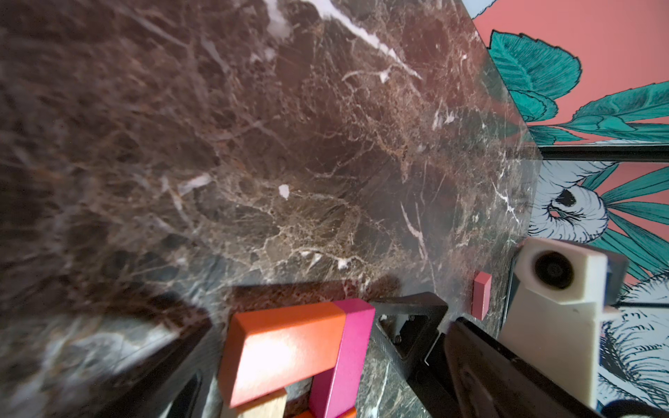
Input: Compute the lateral displacement of the magenta block at (343,358) from the center of the fingertips. (Unit: millimeters) Reply in plain English.
Output: Estimate: 9mm right.
Input: can u tell if the orange block at (285,351) is left or right of gripper
Reply in plain English.
Output: Left, no doubt.
Input: How much farther forward along the gripper's pointing direction is the magenta block at (343,358) than the fingertips? (Unit: millimeters) Reply in plain English.
Output: 21mm in the pointing direction.
Input: Up or down from the gripper's aim in the wrist cam: how far to the magenta block at (343,358)? (Unit: millimeters) Reply in plain English.
Output: Approximately 49mm down.
